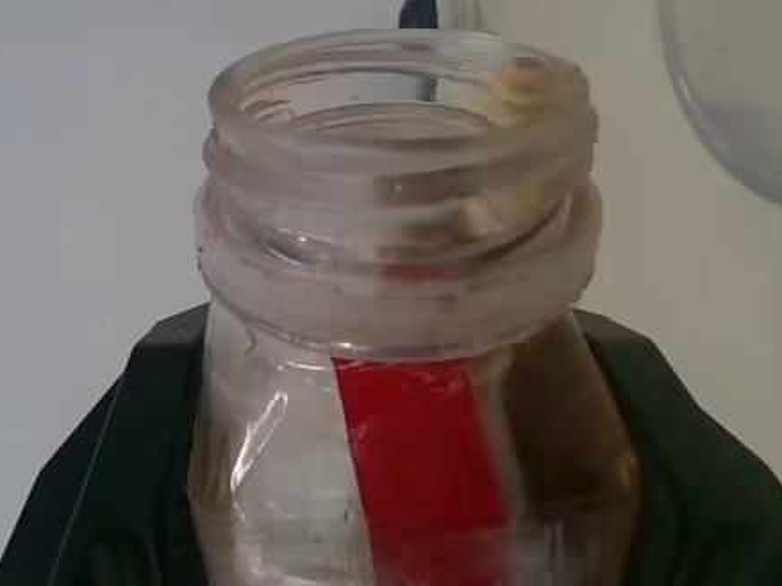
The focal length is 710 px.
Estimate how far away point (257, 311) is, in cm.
6.6
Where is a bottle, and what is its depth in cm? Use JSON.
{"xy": [445, 342], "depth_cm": 6.3}
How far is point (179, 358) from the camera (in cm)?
7.3
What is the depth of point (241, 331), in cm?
6.7
